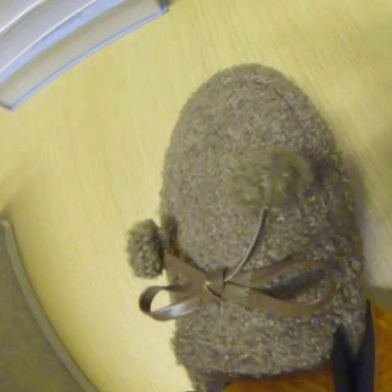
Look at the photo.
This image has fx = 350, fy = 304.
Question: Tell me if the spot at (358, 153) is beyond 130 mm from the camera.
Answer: Yep.

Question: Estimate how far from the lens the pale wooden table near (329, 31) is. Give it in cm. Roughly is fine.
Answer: 18 cm.

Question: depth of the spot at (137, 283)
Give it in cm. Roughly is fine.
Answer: 20 cm.

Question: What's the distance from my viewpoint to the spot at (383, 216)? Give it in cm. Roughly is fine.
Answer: 15 cm.

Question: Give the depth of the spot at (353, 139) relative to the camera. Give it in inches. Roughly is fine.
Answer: 6 in.

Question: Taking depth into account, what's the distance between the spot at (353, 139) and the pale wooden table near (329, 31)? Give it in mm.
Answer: 87 mm.

